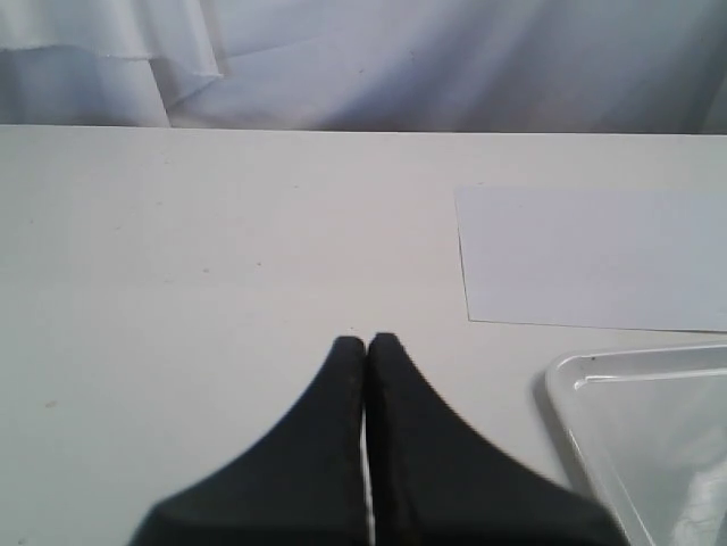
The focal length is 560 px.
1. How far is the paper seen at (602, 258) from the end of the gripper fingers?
0.422 m
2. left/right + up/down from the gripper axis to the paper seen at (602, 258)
right 0.206 m; down 0.108 m
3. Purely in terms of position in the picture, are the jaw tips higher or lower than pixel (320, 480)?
higher
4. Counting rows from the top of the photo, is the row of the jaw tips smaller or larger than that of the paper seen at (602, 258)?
larger
